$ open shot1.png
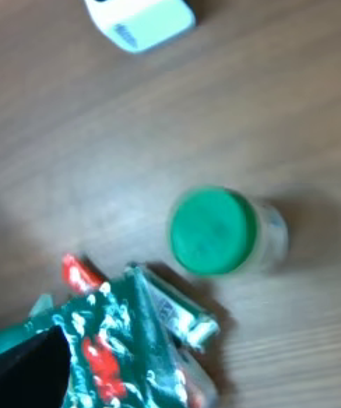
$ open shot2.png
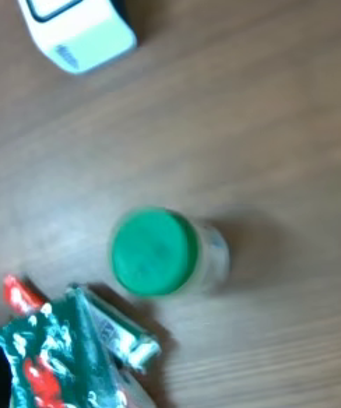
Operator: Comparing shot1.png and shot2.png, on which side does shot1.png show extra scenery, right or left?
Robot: left
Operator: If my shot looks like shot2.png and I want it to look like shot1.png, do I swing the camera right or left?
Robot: left
